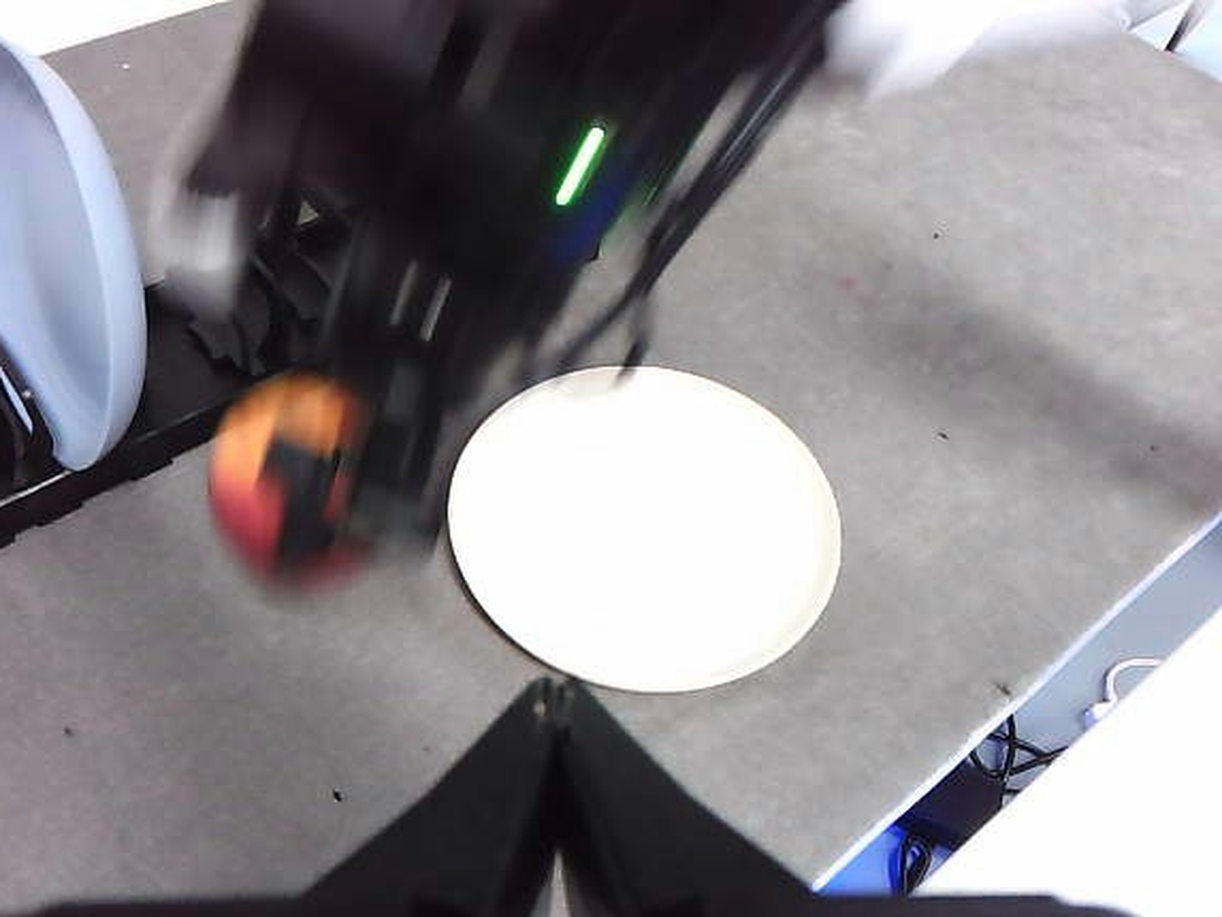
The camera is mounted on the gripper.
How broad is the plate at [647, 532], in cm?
Roughly 20.4 cm.

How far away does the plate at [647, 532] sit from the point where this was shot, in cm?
Roughly 51.5 cm.

